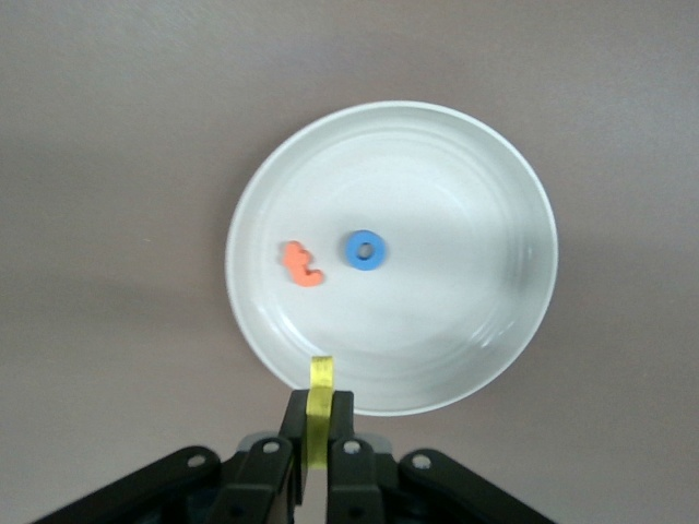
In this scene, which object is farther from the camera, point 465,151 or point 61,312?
point 61,312

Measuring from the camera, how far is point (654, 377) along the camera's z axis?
31.2cm

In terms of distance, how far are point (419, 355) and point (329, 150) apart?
150 millimetres

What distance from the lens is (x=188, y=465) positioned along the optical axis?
0.11m

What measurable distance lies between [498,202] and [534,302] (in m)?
0.07

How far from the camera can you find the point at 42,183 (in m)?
0.26

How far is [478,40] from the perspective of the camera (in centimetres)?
24.1

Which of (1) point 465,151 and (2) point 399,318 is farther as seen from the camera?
(2) point 399,318

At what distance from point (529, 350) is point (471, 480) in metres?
0.22

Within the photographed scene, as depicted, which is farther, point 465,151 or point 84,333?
point 84,333

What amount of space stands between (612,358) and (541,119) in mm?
182

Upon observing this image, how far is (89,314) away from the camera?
11.16 inches

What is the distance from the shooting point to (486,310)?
0.28 metres

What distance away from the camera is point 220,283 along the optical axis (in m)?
0.28

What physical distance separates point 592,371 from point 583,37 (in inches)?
8.87

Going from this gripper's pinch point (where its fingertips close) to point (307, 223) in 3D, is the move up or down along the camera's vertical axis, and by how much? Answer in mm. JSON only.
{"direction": "up", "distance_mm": 85}

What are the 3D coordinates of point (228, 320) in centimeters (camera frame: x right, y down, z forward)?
(-8.4, 3.9, 28.8)

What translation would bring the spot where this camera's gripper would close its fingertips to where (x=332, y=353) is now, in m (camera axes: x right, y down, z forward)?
(-0.003, 0.002, 0.127)

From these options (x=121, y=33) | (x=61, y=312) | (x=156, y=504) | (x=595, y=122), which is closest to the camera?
(x=156, y=504)

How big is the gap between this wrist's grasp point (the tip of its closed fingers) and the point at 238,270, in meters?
0.12

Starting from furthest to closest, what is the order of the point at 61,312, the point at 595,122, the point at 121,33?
the point at 61,312 > the point at 595,122 > the point at 121,33

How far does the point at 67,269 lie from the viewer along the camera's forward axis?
0.898ft

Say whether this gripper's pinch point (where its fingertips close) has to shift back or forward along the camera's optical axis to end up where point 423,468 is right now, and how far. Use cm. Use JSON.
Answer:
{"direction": "back", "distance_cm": 5.7}

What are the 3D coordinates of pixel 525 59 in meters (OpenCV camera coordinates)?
(0.102, -0.120, 0.245)

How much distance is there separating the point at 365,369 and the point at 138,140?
0.676 ft

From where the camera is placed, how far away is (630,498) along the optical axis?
34.5 cm

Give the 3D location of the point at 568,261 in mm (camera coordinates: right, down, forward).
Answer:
(146, -2, 284)
